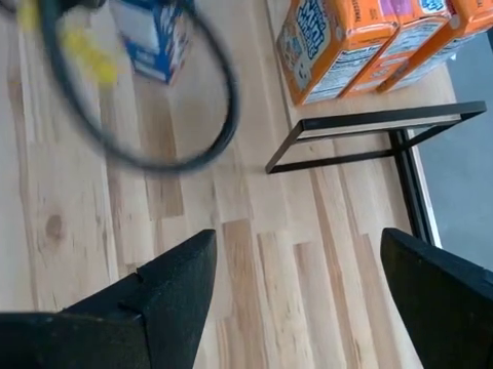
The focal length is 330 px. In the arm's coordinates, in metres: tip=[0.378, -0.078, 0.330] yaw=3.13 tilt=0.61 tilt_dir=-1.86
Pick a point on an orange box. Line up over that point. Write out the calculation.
Orange box: pixel (337, 31)
Where the gripper would land: (230, 255)
Error right in the picture ≈ 0.050 m
Error up in the picture ≈ 0.148 m
Picture right, in the arm's axes = (cos(yaw), sin(yaw)) = (cos(3.13), sin(3.13)) = (-1.000, 0.012)
Picture up, in the arm's axes = (-sin(yaw), cos(yaw)) = (-0.012, -1.000)
Move = error right × picture right + error up × picture up = 0.050 × (-1.000, 0.012) + 0.148 × (-0.012, -1.000) = (-0.052, -0.147) m
Goal = tip + move = (0.378, -0.078) + (-0.052, -0.147) = (0.326, -0.225) m
Distance to move = √((-0.052)² + (-0.147)²) = 0.156 m
Lined up before the move (within 0.02 m)? 0.156 ≥ 0.02, so no
